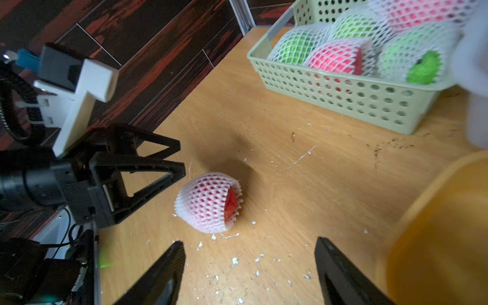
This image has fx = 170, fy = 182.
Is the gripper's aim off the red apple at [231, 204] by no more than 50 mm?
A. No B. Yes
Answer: A. No
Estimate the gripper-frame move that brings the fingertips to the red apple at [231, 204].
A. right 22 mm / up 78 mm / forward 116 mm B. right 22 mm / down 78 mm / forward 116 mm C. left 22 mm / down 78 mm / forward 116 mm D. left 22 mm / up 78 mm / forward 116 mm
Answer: C. left 22 mm / down 78 mm / forward 116 mm
